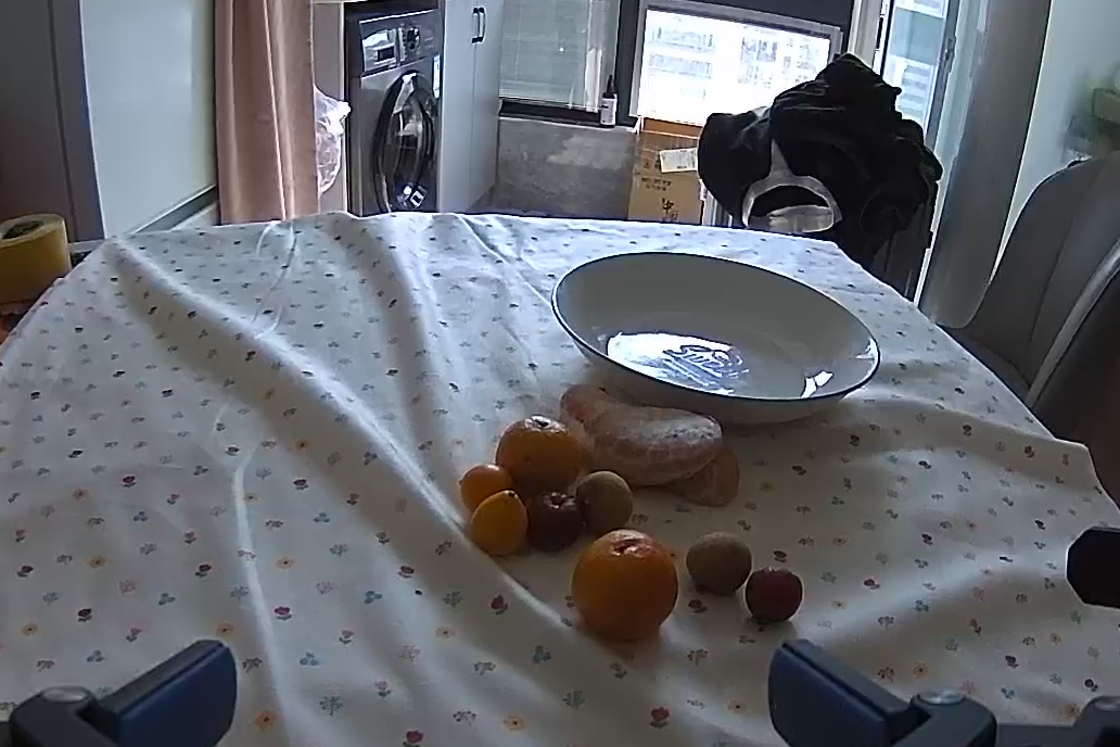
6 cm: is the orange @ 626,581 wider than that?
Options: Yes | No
No
